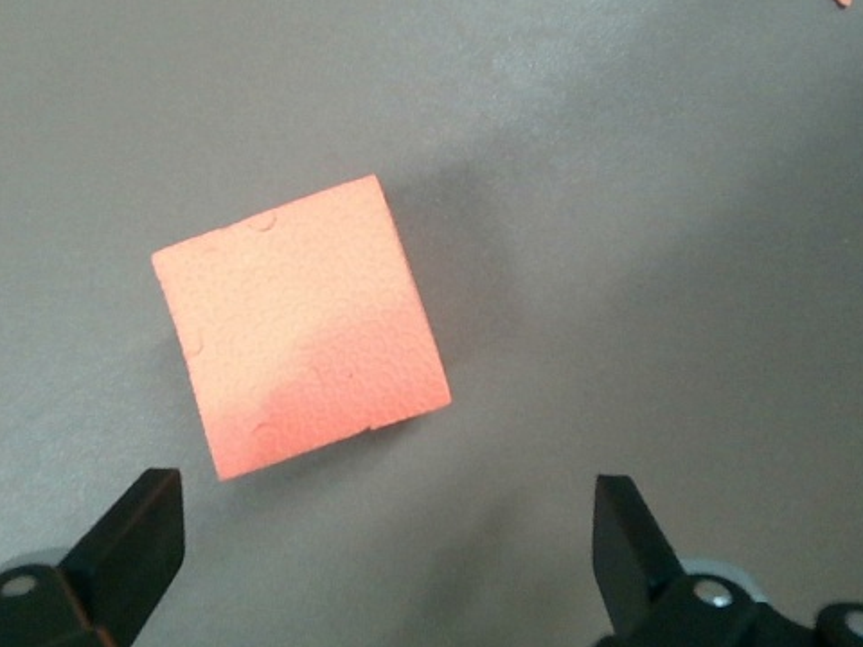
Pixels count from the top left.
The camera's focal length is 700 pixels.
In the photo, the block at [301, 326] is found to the left of the gripper.
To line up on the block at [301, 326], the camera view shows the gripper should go up.
